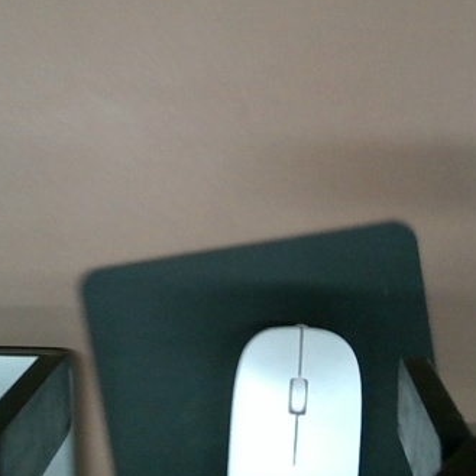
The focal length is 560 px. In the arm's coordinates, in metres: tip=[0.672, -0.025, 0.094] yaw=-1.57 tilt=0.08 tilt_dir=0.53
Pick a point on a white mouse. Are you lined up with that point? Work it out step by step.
White mouse: pixel (295, 423)
Where the gripper would land: (256, 306)
Gap right in the image: about 0.018 m
Gap up in the image: about -0.049 m
Image right, in the arm's axes = (cos(yaw), sin(yaw)) = (cos(-1.57), sin(-1.57)) = (0.001, -1.000)
Image up, in the arm's axes = (-sin(yaw), cos(yaw)) = (1.000, 0.001)
Move = gap right * image right + gap up * image up = 0.018 * (0.001, -1.000) + (-0.049) * (1.000, 0.001) = (-0.049, -0.018) m
New position = tip + move = (0.672, -0.025) + (-0.049, -0.018) = (0.623, -0.043) m
Distance to move = sqrt((-0.049)^2 + (-0.018)^2) = 0.052 m
Lined up (within 0.02 m)? 0.052 >= 0.02, so no
